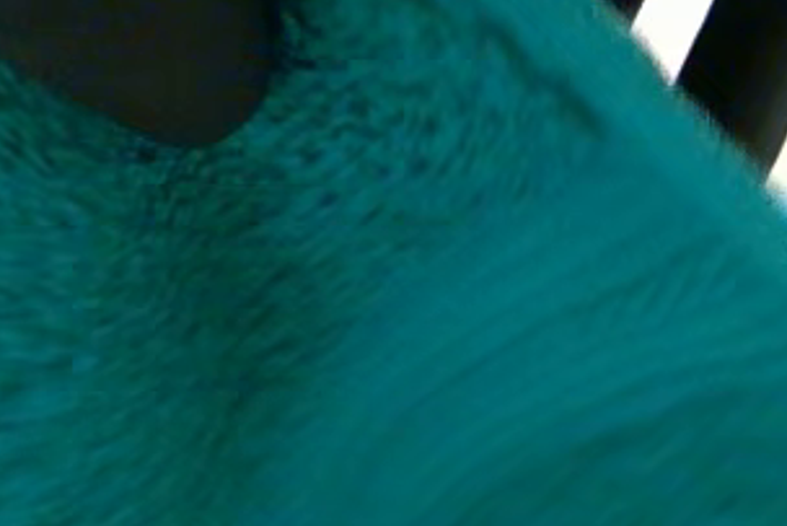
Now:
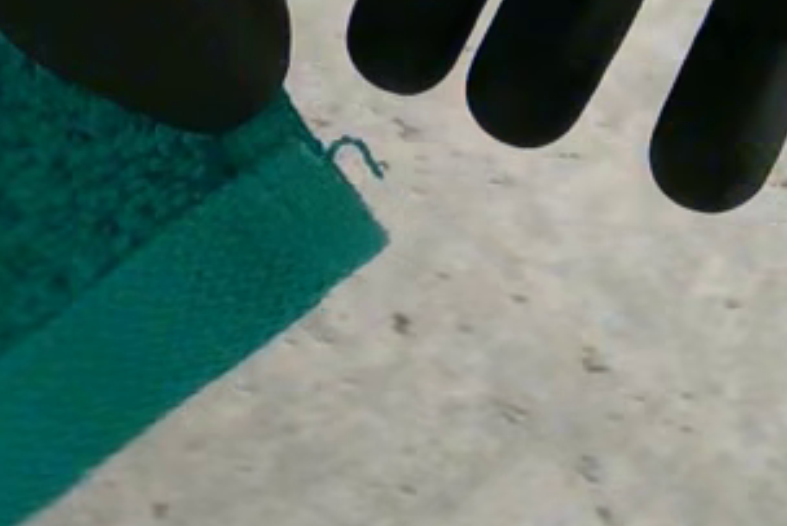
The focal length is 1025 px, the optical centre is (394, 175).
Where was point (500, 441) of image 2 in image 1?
out of view
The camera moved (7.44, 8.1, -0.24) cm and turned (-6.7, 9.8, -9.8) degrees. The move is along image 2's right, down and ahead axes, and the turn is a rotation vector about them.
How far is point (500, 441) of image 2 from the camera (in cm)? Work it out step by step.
In image 1: out of view, so can't triangulate
Depth by eye ≈ 53.3 cm
